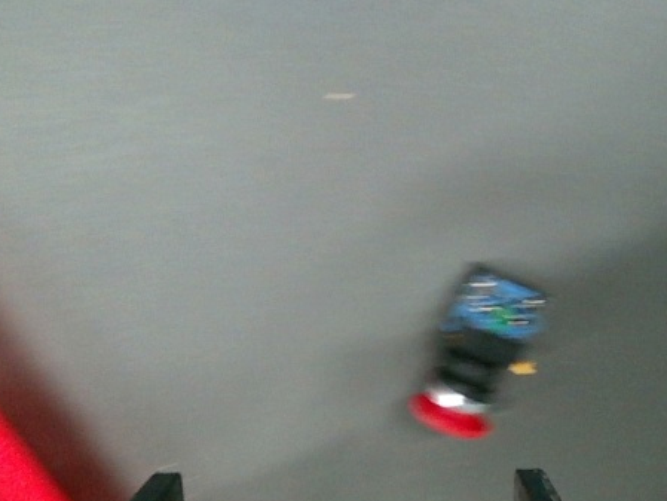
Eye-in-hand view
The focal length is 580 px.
Query: Looking at this photo, what's the depth of the loose red-capped button @ (479, 350)?
Result: The distance from the camera to the loose red-capped button @ (479, 350) comes out to 10.2 inches.
Query: Estimate the distance from the camera to the point at (358, 391).
Result: From where the picture was taken, the point at (358, 391) is about 11.7 inches away.
Query: Please report the distance between the lens and the point at (168, 351).
Result: The camera sees the point at (168, 351) at a depth of 11.7 inches.
Query: Which one is more in the foreground, the point at (477, 33) or the point at (85, 414)?
Result: Weighing the point at (477, 33) against the point at (85, 414) for camera distance, the nearer is the point at (477, 33).
Query: Depth reading at the point at (259, 167)?
Result: The distance from the camera to the point at (259, 167) is 10.9 inches.
Query: Guess how far the point at (128, 88) is from the lens.
Result: The camera sees the point at (128, 88) at a depth of 10.8 inches.
Query: Let me know the depth of the point at (658, 64).
Result: In camera coordinates, the point at (658, 64) has a depth of 10.2 inches.
